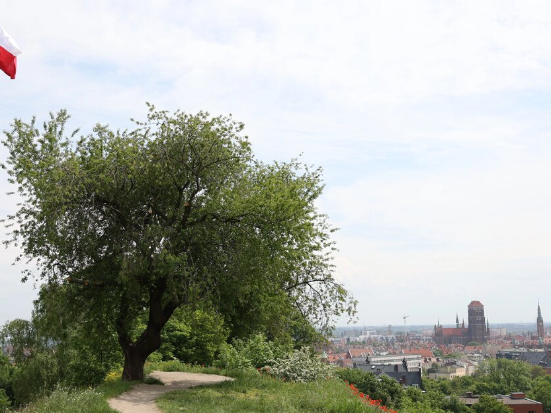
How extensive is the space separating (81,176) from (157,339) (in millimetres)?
5296

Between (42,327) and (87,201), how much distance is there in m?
4.80

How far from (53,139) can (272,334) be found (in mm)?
10557

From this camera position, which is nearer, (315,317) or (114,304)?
(114,304)

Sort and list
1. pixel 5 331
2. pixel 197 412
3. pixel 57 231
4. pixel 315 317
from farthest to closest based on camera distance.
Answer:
pixel 5 331
pixel 315 317
pixel 57 231
pixel 197 412

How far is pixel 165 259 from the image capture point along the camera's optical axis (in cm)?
1561

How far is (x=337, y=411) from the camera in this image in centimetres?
1333

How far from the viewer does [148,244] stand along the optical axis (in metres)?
16.1

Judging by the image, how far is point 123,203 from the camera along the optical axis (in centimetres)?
1738

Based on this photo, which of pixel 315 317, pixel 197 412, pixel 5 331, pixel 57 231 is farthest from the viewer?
pixel 5 331

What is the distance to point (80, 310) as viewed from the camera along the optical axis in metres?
17.7

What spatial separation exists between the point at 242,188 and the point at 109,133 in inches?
179

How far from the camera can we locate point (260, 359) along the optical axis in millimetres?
21954

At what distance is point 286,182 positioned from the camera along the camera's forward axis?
2259cm

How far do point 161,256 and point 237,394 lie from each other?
3.87m

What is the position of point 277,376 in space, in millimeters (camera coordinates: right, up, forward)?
(56, -5195, 19697)

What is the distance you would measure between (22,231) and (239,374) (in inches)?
300

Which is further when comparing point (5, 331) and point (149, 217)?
point (5, 331)

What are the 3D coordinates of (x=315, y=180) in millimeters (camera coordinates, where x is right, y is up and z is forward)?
(1528, 1007, 24602)

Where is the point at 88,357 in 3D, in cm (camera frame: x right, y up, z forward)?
(-829, -671, 2813)

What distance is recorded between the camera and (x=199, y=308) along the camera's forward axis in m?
18.0

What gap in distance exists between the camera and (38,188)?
1660cm

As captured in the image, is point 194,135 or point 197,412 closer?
point 197,412
